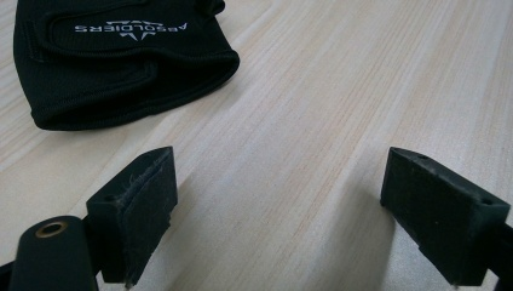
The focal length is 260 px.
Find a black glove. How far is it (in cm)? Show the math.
Location: (117, 60)
Opposite edges: (16, 64), (237, 64)
Size in the image = 237 − 16 = 221 px
Actual size ≈ 8.8 cm
Distance from the camera = focal length × actual size ÷ size in the image = 260 × 8.8 ÷ 221 = 10.4 cm
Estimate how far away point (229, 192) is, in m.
0.10
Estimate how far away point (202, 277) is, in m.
0.09
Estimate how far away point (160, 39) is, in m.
0.12
